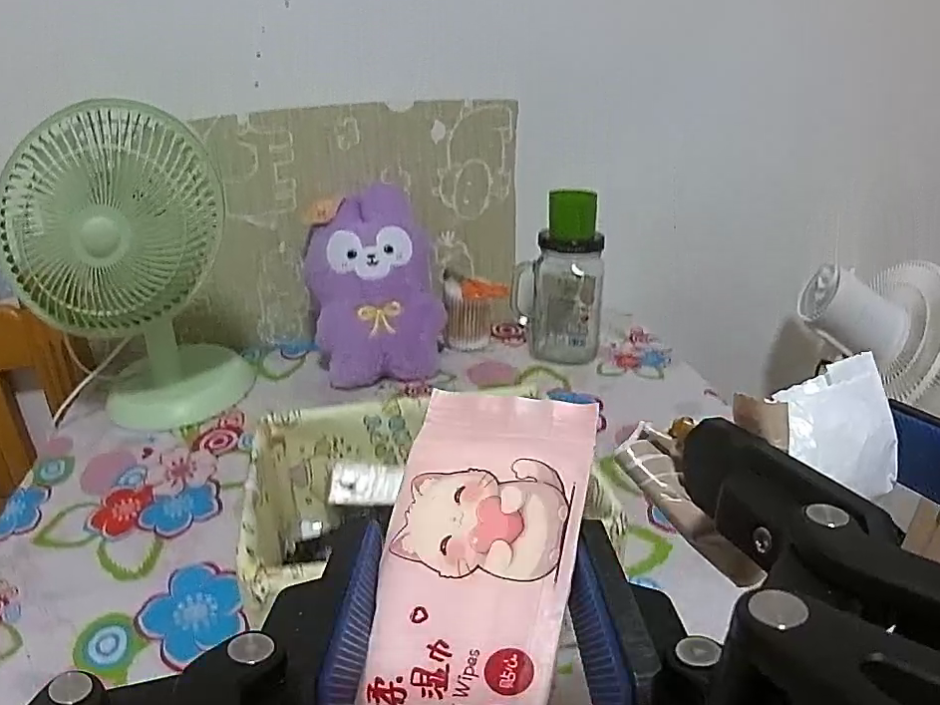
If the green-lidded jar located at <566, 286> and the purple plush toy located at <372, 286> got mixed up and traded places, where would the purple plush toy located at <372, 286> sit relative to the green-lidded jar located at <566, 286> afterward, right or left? Right
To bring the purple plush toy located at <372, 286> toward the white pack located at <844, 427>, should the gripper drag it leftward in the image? No
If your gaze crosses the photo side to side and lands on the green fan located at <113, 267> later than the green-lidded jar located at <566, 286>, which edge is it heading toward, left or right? Left
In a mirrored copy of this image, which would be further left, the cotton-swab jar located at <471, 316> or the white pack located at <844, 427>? The white pack
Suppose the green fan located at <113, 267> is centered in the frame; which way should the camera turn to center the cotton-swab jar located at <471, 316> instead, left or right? Right
